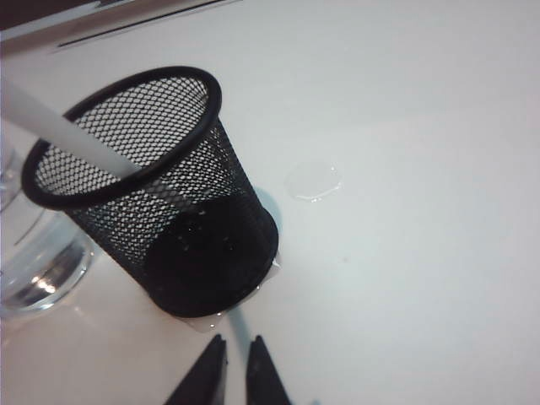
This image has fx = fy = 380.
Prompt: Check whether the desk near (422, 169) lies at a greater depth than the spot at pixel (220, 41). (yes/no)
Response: no

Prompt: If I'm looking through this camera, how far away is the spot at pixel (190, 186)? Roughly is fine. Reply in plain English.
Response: I'd say 16 centimetres.

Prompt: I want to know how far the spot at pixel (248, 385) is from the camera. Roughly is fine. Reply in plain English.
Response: 17 centimetres or so.

